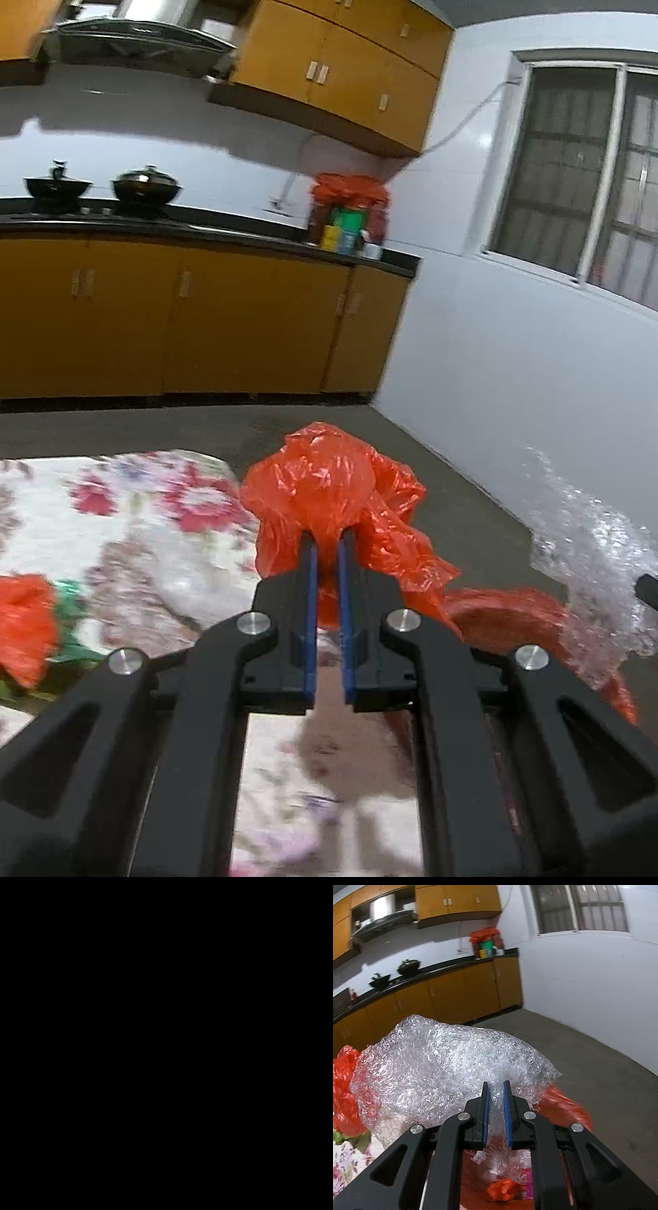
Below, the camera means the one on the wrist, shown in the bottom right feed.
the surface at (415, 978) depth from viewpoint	1.334 metres.
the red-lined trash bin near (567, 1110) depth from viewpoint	0.240 metres.
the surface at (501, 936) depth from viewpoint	1.813 metres.
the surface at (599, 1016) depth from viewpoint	1.100 metres.
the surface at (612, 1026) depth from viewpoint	1.007 metres.
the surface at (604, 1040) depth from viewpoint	1.133 metres.
